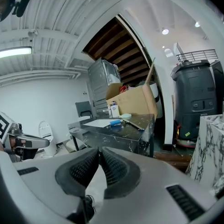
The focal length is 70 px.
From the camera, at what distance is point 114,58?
186.5cm

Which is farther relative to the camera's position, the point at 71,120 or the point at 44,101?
the point at 71,120

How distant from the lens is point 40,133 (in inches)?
55.55

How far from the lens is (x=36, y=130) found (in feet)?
4.564

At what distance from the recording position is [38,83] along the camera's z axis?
149.6 cm

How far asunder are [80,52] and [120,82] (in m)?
1.475

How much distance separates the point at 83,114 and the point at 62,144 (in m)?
1.454

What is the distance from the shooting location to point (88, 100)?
3131 mm

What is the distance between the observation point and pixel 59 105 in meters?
2.071

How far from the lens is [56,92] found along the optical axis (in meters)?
2.018

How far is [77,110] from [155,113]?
2.558m

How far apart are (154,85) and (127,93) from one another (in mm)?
1153

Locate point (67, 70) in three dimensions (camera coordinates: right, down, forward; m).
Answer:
(-1.657, -1.639, 2.057)

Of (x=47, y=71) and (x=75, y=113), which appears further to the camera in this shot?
(x=75, y=113)

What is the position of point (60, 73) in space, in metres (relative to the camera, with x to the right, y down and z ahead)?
(-1.815, -1.450, 1.899)

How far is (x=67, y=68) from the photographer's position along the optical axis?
183.0cm

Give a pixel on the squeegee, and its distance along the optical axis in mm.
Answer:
(114, 123), 508 mm
